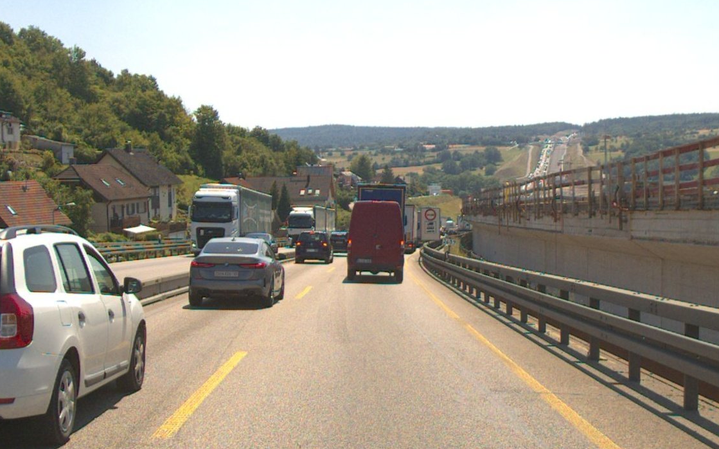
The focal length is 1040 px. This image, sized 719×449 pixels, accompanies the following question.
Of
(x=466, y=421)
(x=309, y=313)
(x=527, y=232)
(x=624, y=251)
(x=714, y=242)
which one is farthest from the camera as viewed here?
(x=527, y=232)

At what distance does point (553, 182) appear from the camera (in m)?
41.9

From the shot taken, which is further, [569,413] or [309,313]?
[309,313]

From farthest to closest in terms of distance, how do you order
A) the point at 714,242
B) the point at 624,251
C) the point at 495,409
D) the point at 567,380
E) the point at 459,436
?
the point at 624,251, the point at 714,242, the point at 567,380, the point at 495,409, the point at 459,436

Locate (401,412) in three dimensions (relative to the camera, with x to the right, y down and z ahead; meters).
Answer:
(0.37, 1.59, 9.19)

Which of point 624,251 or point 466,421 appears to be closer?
point 466,421

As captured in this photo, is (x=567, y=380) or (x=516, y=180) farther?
(x=516, y=180)

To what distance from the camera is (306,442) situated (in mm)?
7783

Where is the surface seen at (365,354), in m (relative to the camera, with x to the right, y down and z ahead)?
(0.08, 1.63, 13.67)

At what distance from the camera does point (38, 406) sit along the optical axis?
6786mm

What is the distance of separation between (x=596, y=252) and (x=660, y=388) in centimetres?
2950

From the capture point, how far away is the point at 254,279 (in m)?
21.1

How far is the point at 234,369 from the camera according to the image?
469 inches

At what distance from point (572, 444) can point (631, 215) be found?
79.2ft

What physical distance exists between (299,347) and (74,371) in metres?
6.92

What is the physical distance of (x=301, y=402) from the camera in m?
9.68

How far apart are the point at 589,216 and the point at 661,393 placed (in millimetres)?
25644

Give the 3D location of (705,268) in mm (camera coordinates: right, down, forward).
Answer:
(9276, 1120, 27776)

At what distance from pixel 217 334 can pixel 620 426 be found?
335 inches

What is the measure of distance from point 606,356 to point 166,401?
776 cm

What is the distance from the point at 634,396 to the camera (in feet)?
34.0

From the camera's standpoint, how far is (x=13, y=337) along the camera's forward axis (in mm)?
6413

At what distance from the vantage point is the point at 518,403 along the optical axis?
9.89 metres
